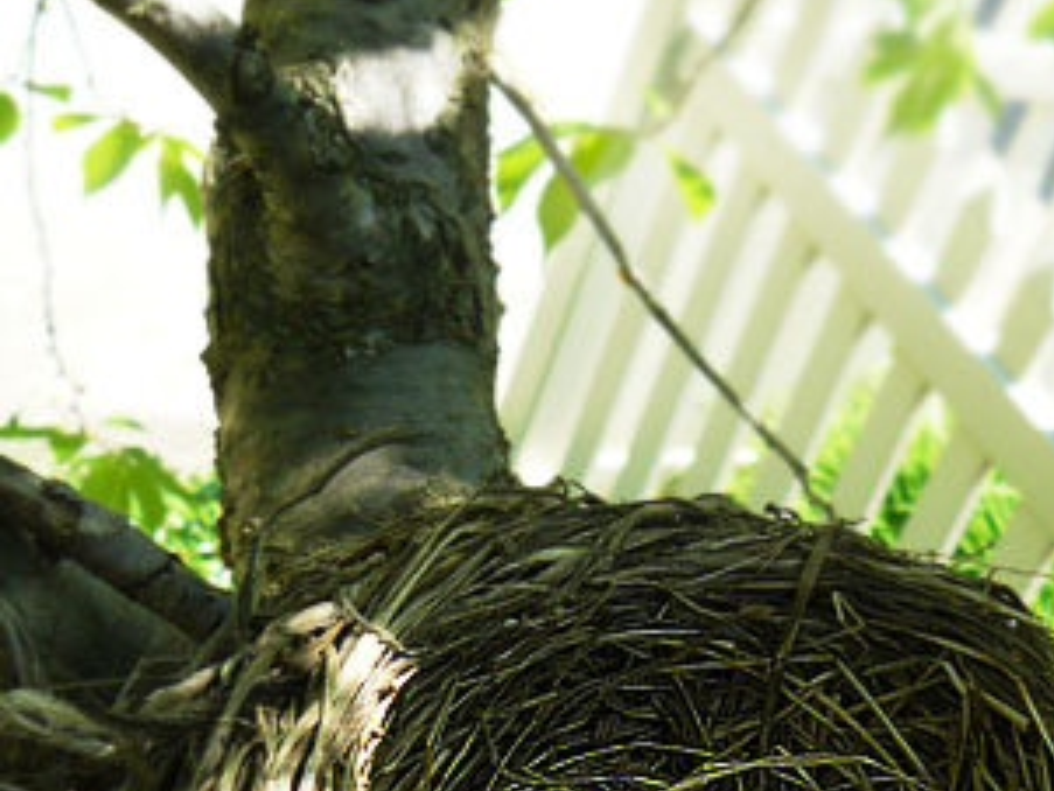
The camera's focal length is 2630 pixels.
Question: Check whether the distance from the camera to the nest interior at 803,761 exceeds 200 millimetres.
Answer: yes

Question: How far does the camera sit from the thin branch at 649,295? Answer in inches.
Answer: 14.0 inches

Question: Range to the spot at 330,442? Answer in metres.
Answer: 0.326 metres

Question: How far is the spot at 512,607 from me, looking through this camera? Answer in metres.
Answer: 0.329 metres

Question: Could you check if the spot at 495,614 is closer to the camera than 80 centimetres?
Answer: yes

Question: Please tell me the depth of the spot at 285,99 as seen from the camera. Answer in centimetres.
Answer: 32.0 centimetres

